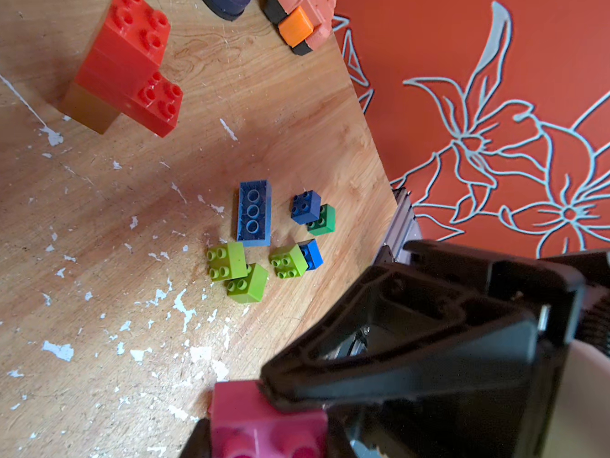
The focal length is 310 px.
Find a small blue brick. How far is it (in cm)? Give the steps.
Location: (255, 192)
Edge pixels: (253, 246), (255, 181)
Size in pixels = √((255 - 253)² + (246 - 181)²) = 65 px
Physical size ≈ 6.7 cm
Depth = focal length · physical size / size in pixels = 310 · 6.7 / 65 = 32.0 cm
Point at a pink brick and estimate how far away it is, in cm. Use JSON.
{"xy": [267, 445], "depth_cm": 8.2}
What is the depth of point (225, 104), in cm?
34.5
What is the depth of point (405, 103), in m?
0.654
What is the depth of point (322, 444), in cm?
8.3
